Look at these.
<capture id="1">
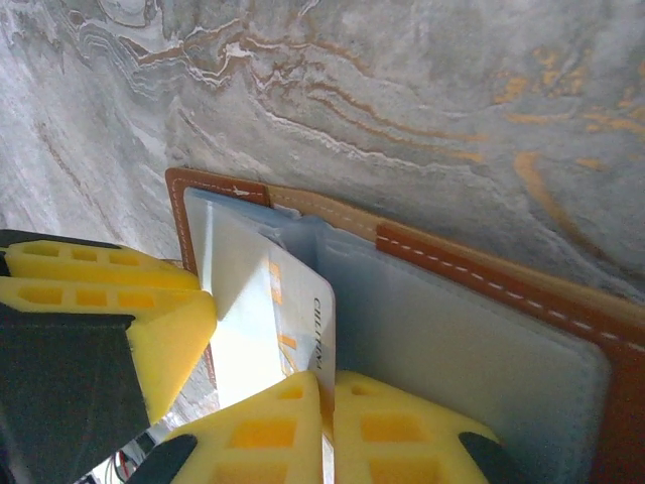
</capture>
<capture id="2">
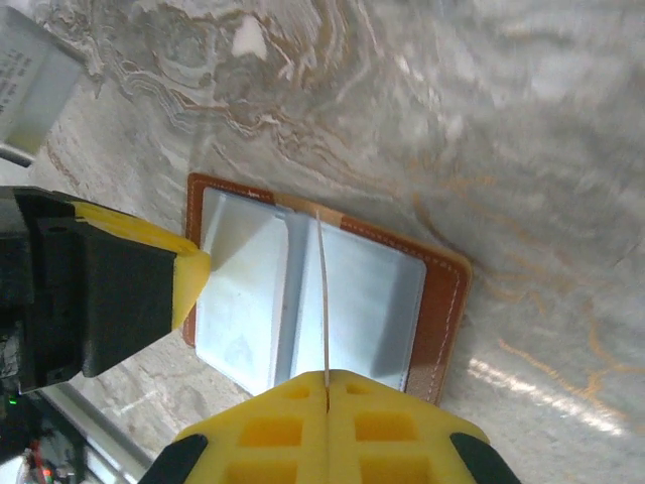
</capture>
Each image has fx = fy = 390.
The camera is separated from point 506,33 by 12.4 centimeters.
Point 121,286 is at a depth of 14.9 centimeters.
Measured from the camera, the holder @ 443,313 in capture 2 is 14.6 centimeters away.
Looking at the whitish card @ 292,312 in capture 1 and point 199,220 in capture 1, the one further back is point 199,220 in capture 1.
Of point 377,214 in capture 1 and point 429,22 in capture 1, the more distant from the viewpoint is point 377,214 in capture 1.
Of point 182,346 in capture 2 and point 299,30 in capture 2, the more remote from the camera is point 182,346 in capture 2.
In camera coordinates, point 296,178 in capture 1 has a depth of 10.4 centimeters.
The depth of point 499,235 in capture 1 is 7.2 centimeters.
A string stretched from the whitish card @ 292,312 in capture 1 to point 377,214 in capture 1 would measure 3.1 centimeters.
